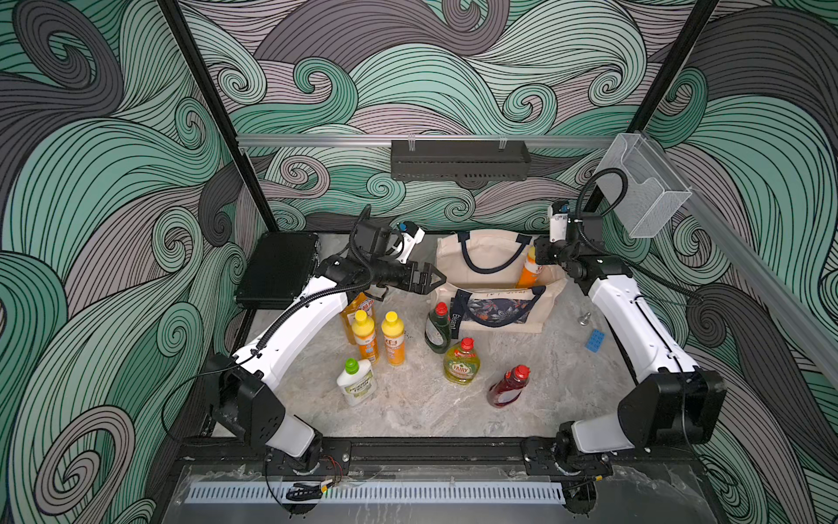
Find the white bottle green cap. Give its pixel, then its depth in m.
(357, 383), 0.747 m
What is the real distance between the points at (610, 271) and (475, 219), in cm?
71.7
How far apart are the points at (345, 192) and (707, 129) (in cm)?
102.1
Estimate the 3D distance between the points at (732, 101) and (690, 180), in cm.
17.6
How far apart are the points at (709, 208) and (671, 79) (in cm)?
36.8
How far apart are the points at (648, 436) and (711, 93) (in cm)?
77.5
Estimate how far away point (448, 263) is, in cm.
95.1
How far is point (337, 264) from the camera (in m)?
0.554
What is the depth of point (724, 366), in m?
0.693
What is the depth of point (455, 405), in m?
0.832
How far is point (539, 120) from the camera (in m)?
0.941
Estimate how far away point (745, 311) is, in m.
0.649
